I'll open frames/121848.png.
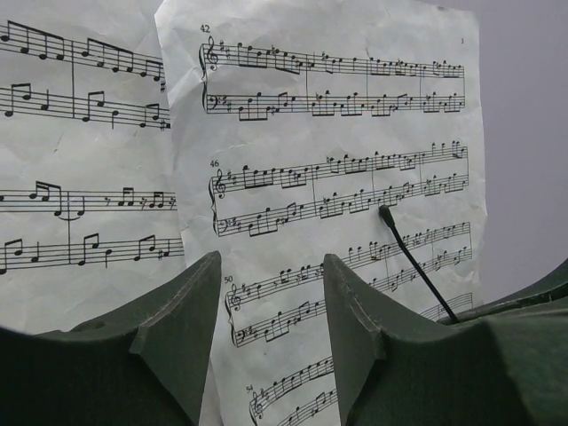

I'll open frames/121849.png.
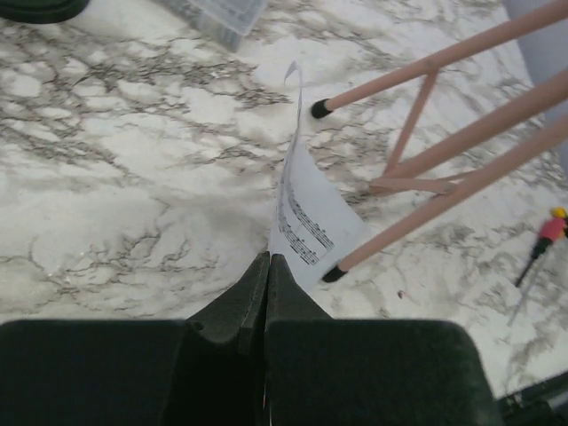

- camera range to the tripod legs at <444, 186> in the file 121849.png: 0.26m
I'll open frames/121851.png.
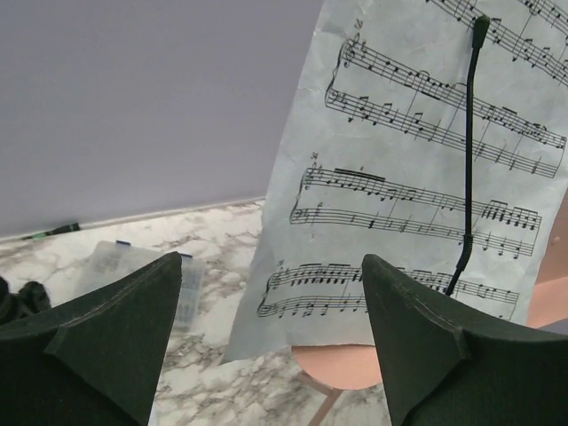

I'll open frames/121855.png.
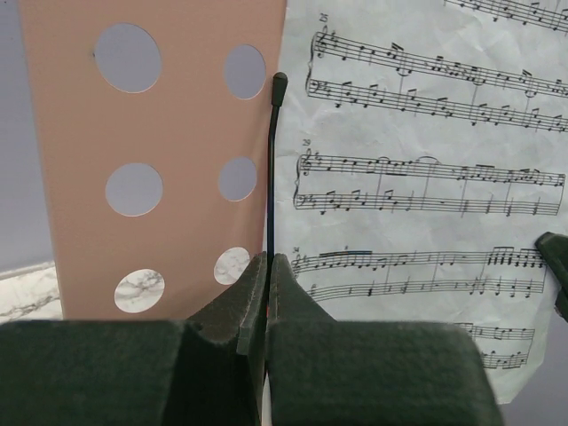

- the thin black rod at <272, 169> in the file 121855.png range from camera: 0.16m
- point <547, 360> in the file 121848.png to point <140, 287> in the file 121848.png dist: 0.14m
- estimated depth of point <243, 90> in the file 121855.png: 0.14m
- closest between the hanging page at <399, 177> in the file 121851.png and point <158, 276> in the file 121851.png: point <158, 276> in the file 121851.png
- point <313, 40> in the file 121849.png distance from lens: 0.45m
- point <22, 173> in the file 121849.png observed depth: 0.27m
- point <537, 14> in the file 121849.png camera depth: 0.22m
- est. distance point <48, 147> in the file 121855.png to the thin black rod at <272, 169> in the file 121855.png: 0.09m
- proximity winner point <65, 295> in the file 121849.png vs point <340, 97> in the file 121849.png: point <65, 295> in the file 121849.png
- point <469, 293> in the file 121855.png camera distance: 0.23m
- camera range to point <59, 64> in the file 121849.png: 0.31m
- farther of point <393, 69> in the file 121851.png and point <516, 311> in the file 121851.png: point <516, 311> in the file 121851.png
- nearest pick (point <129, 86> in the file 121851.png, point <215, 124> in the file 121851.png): point <129, 86> in the file 121851.png
